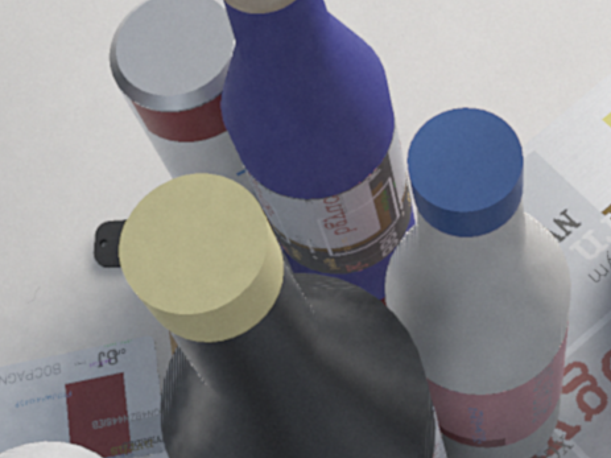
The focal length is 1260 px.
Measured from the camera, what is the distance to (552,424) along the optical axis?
1.663 ft

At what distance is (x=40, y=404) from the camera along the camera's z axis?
1.853 feet

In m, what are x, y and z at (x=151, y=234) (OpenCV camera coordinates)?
(-0.031, 0.001, 0.251)

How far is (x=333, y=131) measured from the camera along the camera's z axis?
42.5 centimetres

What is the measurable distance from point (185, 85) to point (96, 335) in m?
0.16

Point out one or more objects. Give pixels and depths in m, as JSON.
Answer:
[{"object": "card", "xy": [73, 403], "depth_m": 0.563}, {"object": "bottle", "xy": [285, 386], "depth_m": 0.295}]

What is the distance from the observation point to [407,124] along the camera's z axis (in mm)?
592

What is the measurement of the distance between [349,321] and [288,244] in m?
0.19

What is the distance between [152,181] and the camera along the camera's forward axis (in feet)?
1.98

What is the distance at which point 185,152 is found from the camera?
495mm

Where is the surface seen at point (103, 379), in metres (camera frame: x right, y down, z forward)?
(-0.090, 0.067, 0.565)

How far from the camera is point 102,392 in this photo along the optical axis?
562mm

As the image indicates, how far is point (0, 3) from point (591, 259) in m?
0.33

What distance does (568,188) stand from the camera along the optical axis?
566 millimetres
